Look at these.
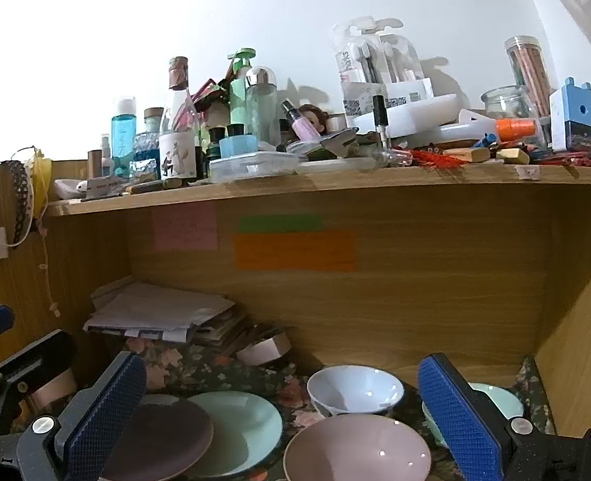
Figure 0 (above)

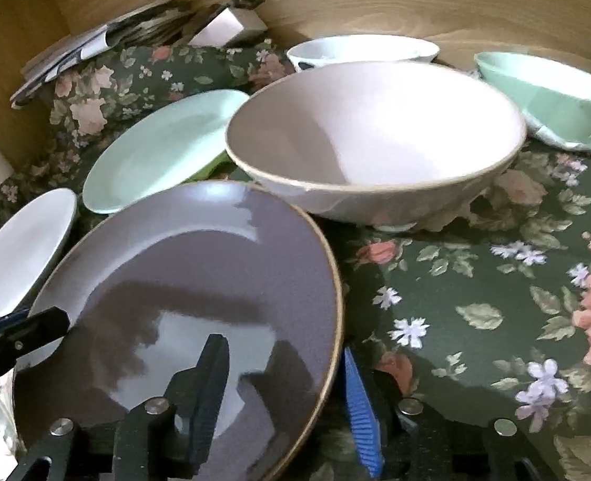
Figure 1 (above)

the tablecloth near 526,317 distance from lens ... 10.7 centimeters
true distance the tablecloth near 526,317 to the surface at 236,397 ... 12.2 centimeters
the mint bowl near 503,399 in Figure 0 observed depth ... 35.1 centimeters
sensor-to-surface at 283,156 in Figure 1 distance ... 18.3 centimeters
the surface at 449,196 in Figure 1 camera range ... 10.8 centimeters
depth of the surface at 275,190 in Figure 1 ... 13.2 centimeters
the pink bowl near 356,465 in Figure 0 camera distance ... 31.6 centimeters
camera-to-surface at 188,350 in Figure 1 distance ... 13.5 centimeters
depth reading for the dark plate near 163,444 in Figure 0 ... 35.2 centimeters
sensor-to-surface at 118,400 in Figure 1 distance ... 12.3 centimeters
